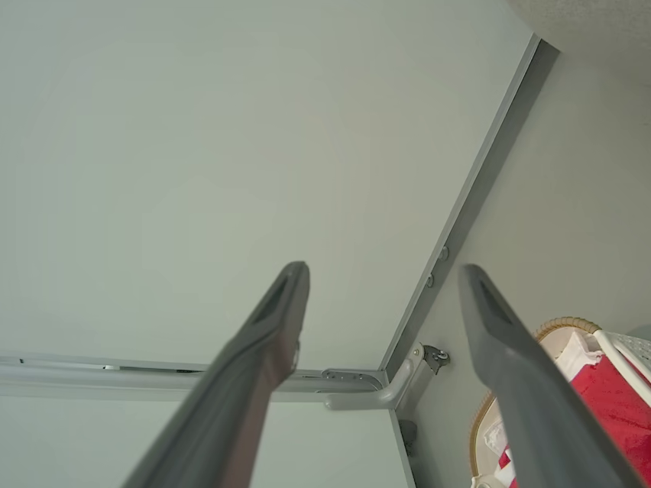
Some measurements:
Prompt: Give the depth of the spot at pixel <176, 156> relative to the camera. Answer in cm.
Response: 66.8 centimeters

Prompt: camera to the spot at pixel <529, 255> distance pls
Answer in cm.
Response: 63.5 centimeters

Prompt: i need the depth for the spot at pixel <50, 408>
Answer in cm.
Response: 73.6 centimeters

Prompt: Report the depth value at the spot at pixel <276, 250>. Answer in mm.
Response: 792 millimeters

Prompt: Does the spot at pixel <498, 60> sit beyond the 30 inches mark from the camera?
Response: no

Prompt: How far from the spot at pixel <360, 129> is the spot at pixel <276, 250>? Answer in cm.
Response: 29.9 centimeters

